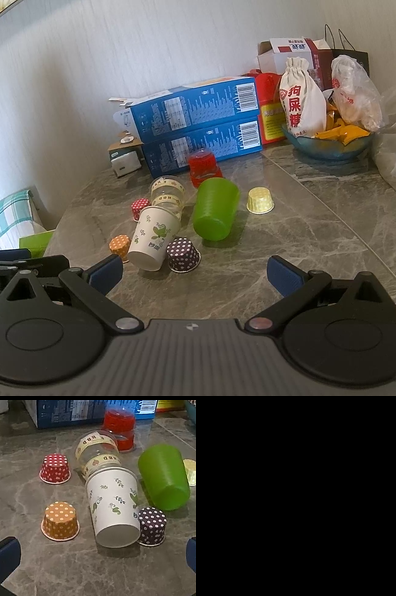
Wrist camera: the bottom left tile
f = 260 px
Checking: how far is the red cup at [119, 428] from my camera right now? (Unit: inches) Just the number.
18.4
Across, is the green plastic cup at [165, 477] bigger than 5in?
No.
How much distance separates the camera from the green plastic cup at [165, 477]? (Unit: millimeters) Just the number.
351
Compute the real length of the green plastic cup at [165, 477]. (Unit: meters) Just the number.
0.103
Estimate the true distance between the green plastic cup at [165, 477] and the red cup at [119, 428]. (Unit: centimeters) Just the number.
15.8
